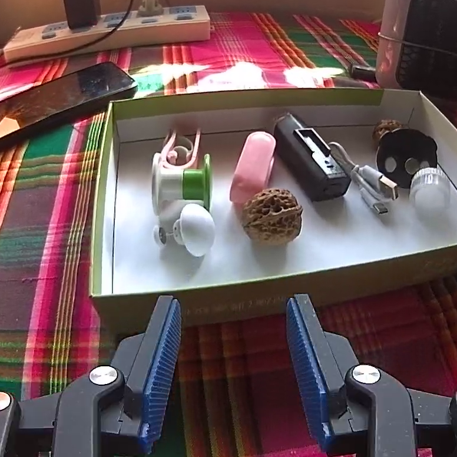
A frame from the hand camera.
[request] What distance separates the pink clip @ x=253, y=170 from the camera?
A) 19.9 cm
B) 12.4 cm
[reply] A
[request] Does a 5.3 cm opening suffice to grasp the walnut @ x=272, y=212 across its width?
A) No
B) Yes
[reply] B
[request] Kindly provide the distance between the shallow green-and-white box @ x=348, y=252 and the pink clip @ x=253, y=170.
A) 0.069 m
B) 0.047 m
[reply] A
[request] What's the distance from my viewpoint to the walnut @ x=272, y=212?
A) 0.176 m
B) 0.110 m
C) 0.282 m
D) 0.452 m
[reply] A
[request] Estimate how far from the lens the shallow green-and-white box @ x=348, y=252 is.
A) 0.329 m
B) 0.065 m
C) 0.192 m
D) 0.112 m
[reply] C
